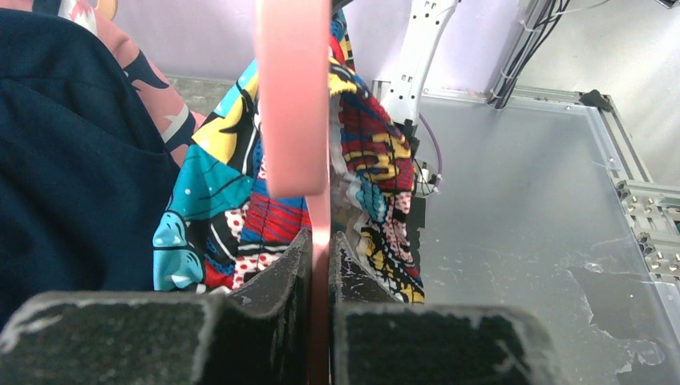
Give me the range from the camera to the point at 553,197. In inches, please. 26.2
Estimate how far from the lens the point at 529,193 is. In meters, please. 0.670
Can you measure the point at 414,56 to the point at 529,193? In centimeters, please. 36.5
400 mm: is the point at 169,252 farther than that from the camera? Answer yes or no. No.
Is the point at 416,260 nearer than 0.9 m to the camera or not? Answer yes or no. Yes.
